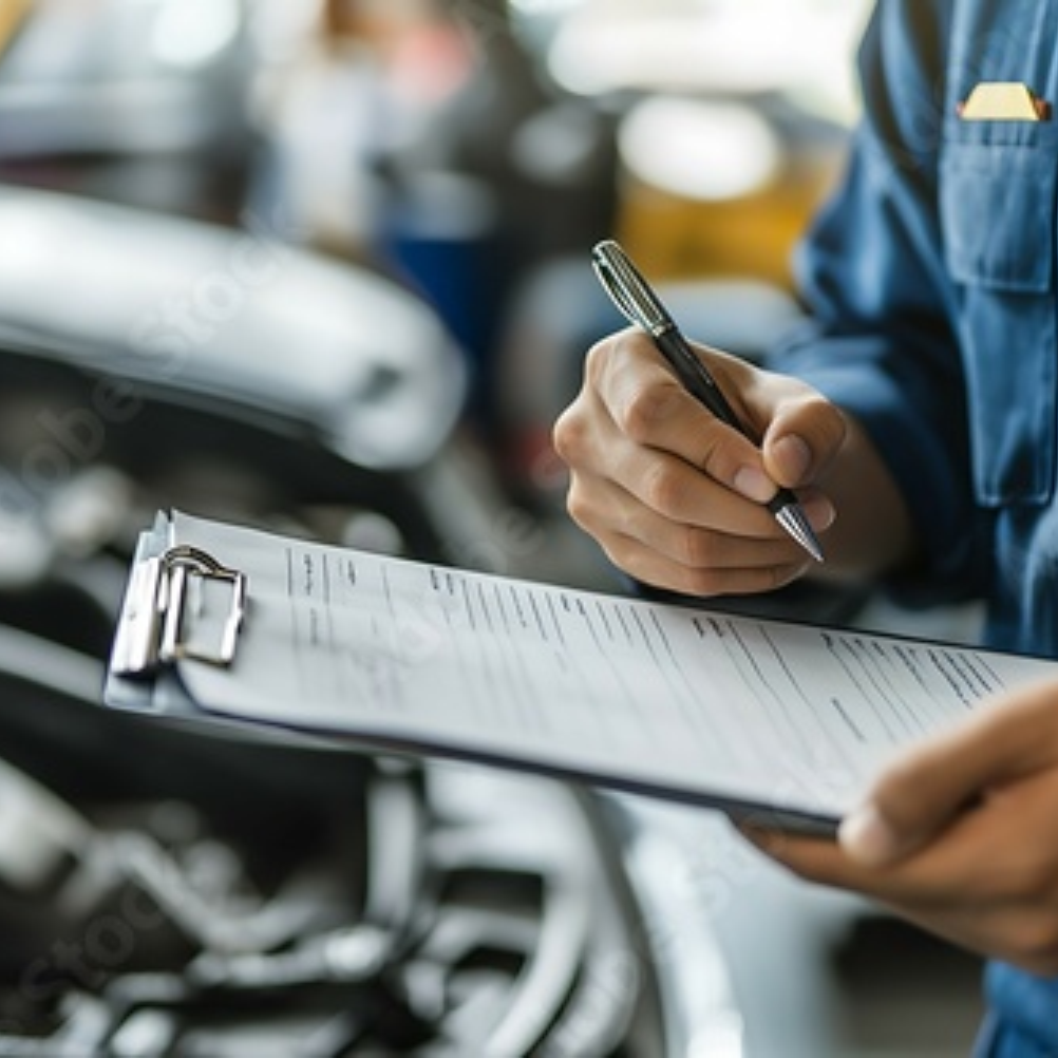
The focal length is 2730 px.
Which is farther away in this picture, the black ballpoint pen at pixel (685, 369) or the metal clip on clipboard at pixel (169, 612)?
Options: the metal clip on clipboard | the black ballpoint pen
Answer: the black ballpoint pen
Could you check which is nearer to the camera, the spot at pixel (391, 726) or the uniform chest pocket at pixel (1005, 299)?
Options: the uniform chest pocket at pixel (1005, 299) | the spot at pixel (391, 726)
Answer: the spot at pixel (391, 726)
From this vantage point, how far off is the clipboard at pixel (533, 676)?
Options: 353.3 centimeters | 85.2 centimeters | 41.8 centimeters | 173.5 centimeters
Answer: 85.2 centimeters
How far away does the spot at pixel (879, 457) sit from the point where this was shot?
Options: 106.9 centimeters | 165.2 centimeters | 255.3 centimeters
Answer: 106.9 centimeters
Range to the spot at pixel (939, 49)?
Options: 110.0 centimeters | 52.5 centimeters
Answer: 110.0 centimeters
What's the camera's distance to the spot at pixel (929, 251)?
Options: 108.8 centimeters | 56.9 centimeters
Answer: 108.8 centimeters
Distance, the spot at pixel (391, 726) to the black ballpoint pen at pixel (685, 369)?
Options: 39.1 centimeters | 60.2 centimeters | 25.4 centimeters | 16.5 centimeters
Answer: 25.4 centimeters
